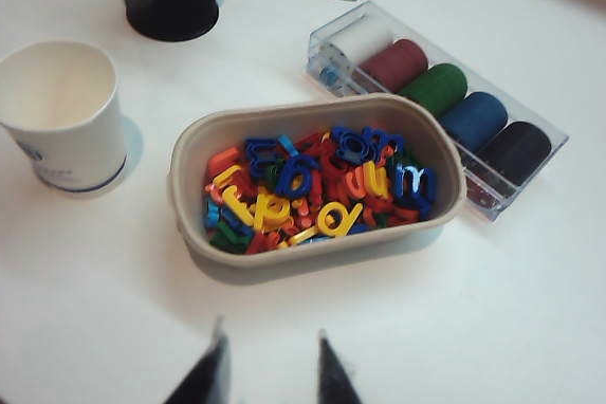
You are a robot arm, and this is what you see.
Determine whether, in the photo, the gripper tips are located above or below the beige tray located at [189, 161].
below
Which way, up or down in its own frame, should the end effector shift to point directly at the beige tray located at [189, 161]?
down
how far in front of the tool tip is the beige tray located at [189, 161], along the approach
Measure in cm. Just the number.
20.5
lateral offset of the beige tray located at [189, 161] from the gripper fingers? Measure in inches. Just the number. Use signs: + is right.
-3.1
